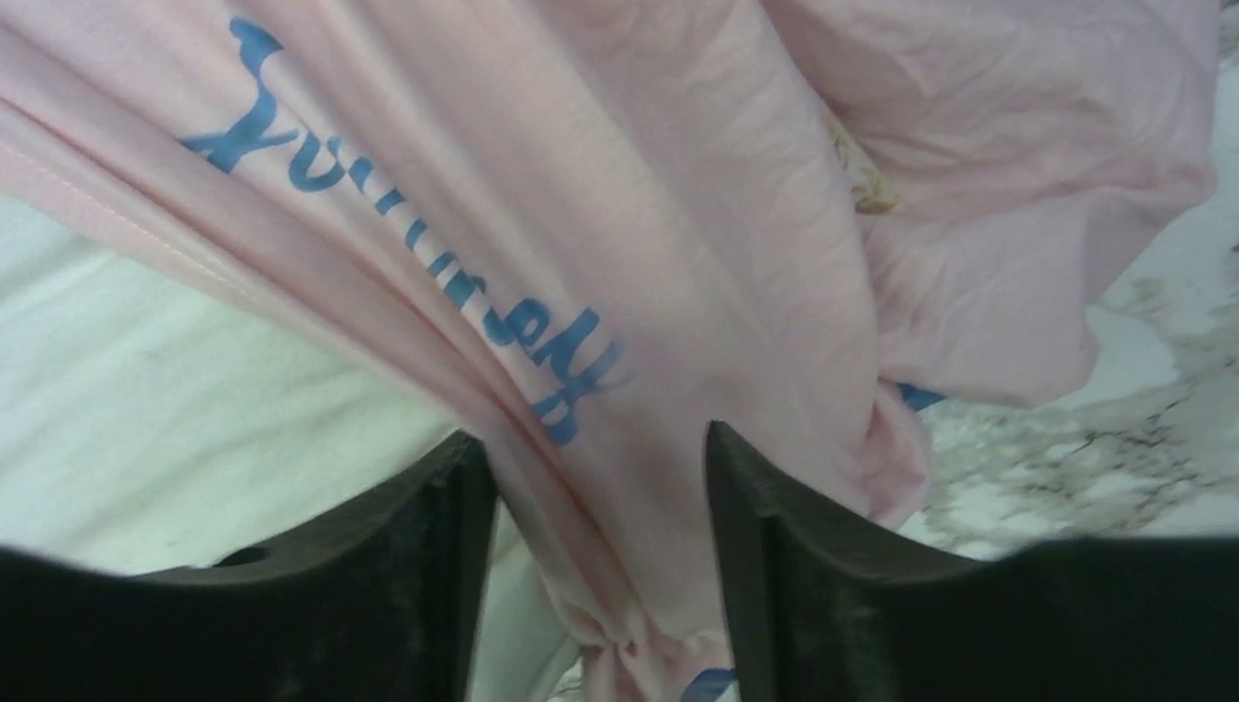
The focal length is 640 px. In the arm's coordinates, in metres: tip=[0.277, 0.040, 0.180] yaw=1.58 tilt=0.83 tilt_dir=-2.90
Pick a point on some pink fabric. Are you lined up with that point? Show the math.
Pink fabric: at (531, 201)
Going straight down, the gripper lands at: (600, 435)
Error right in the image: about -0.014 m
Error up in the image: about 0.054 m
Image right, in the arm's axes = (cos(yaw), sin(yaw)) = (cos(1.58), sin(1.58)) = (-0.009, 1.000)
Image up, in the arm's axes = (-sin(yaw), cos(yaw)) = (-1.000, -0.009)
Move = error right * image right + error up * image up = -0.014 * (-0.009, 1.000) + 0.054 * (-1.000, -0.009) = (-0.054, -0.014) m
Target = tip + move = (0.277, 0.040) + (-0.054, -0.014) = (0.223, 0.026) m
Length of the move = sqrt((-0.054)^2 + (-0.014)^2) = 0.056 m
Lined up (within 0.02 m)? 0.056 >= 0.02, so no
